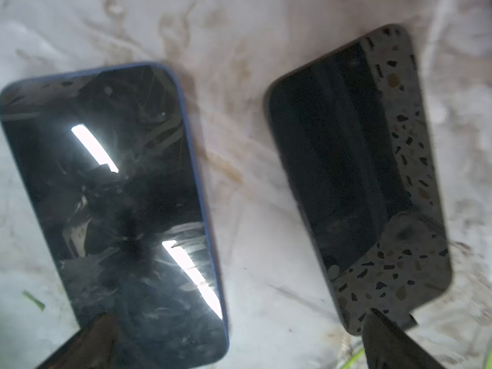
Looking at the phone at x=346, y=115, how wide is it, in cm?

7.2 centimeters or so.

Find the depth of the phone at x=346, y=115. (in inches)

Roughly 4.6 inches.

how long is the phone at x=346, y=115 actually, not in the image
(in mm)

close to 145 millimeters

